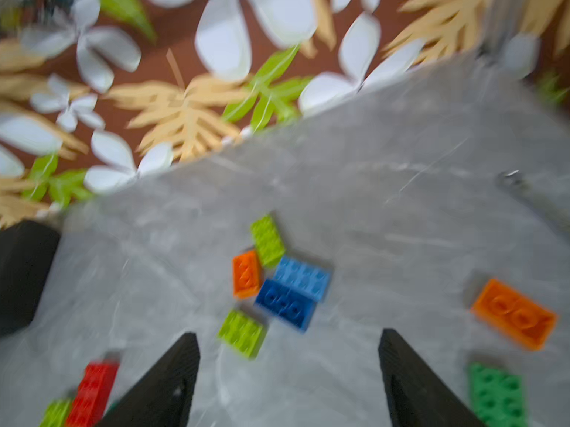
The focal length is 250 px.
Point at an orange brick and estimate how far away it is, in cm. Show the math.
Position in the image: (525, 321)
Opposite edges: (503, 332), (525, 296)
Span in pixels = √((525 - 503)² + (332 - 296)²) = 42 px
Actual span ≈ 3.5 cm
Distance from the camera = focal length · actual span / span in pixels = 250 · 3.5 / 42 = 20.8 cm
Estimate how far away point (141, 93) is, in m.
0.430
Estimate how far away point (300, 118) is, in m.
0.469
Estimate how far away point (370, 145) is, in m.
0.384
